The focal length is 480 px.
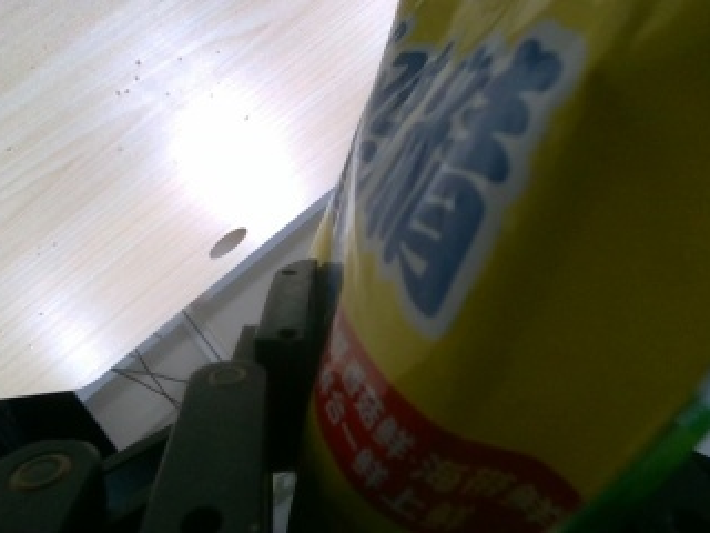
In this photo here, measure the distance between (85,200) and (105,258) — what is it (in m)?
0.090

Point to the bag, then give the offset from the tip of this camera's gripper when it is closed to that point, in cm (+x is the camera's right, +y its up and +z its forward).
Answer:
[551, 256], offset (1.6, 0.8, -6.3)

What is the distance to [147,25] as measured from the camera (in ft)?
0.744

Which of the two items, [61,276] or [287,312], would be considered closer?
[287,312]

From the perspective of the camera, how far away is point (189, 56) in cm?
26.3

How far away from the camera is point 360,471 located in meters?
0.066

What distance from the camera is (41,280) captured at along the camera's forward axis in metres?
0.344

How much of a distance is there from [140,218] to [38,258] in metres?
0.076

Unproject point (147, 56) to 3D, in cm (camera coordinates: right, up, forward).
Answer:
(-10.7, 10.8, 24.3)

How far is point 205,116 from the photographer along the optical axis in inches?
12.49

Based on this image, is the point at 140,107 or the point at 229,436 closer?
the point at 229,436

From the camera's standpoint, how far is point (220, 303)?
1.592 meters

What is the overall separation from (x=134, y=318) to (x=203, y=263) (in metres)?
0.102

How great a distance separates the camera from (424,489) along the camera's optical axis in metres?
0.061

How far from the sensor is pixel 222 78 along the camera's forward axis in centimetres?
29.8

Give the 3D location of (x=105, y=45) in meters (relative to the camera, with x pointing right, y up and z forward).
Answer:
(-0.117, 0.104, 0.220)

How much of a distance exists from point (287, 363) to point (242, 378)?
13 millimetres

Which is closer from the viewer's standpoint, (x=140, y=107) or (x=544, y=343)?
(x=544, y=343)
